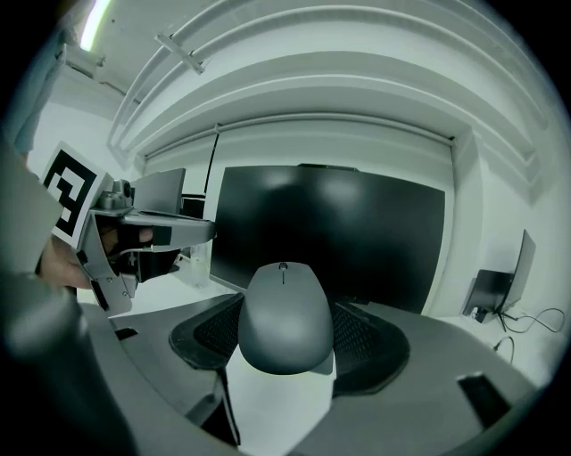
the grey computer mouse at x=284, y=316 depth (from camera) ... 6.7 cm.
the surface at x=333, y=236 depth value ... 24.5 cm.
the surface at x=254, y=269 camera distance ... 29.3 cm.
